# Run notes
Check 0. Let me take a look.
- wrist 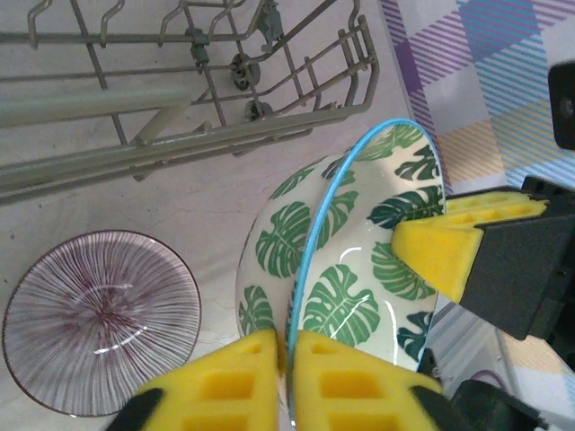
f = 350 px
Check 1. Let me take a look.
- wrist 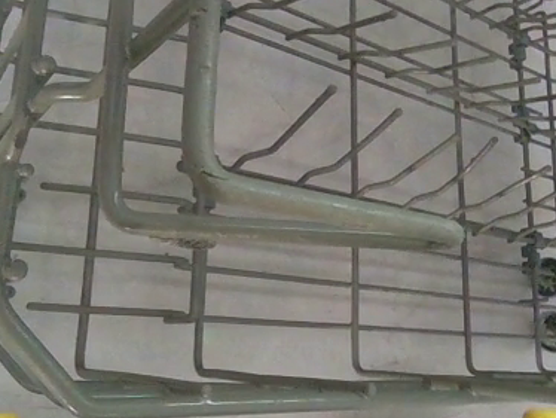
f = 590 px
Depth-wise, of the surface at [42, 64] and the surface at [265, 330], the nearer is the surface at [42, 64].
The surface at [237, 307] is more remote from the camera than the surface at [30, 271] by 6.5cm.
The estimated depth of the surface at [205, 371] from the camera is 33.1cm.
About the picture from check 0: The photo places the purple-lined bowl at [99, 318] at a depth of 25.4cm.
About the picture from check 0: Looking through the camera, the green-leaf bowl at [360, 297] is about 17.4cm away.
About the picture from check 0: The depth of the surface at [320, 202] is 9.2cm.
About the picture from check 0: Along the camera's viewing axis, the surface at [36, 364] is 20.7cm out.
